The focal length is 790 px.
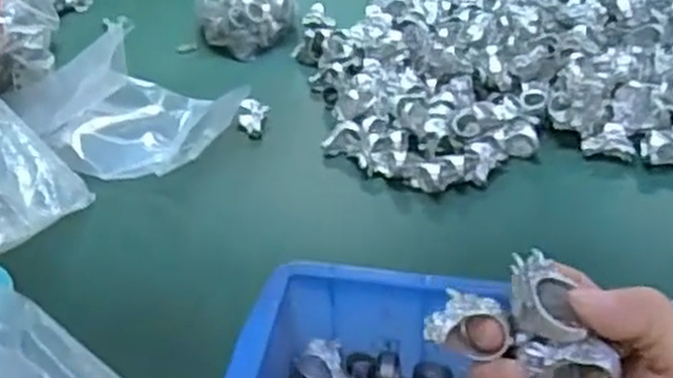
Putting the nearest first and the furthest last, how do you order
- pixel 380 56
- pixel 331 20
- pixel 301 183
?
pixel 301 183 < pixel 380 56 < pixel 331 20

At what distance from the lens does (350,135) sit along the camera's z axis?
2.346 ft

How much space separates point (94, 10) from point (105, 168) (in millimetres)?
387

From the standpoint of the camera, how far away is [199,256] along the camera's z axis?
25.26 inches

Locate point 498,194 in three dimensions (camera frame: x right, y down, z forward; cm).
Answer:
(13.3, 0.3, 67.9)

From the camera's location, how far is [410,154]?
2.246 feet

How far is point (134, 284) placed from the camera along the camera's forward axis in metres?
0.605

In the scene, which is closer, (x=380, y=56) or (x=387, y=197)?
(x=387, y=197)

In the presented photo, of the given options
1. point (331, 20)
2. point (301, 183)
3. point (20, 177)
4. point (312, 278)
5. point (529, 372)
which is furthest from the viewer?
point (331, 20)

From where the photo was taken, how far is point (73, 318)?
1.836ft

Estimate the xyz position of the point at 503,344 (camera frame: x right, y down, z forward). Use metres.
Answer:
(0.064, 0.060, 0.318)

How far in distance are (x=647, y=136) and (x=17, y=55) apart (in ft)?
2.035

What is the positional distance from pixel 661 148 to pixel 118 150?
46.7cm

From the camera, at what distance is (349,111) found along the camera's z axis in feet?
2.387

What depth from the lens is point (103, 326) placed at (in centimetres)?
56.8

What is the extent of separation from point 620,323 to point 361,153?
0.412 meters

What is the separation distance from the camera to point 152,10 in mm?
1034

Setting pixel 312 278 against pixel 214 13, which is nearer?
pixel 312 278

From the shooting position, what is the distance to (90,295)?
0.580 metres

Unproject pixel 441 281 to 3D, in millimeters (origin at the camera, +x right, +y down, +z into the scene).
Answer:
(62, 56, 492)

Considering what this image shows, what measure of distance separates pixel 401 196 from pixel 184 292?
0.660 feet

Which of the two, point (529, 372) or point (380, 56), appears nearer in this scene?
point (529, 372)
